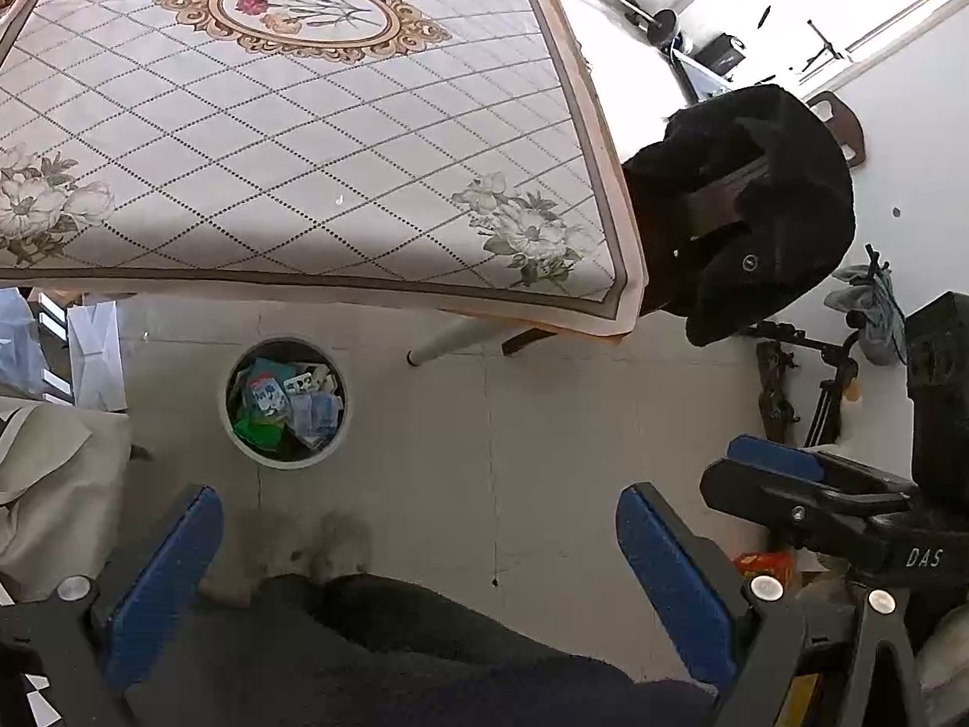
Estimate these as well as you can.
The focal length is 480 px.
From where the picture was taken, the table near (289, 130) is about 44.6 centimetres away.
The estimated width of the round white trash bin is 23.0 centimetres.
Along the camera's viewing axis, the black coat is 89.4 centimetres out.
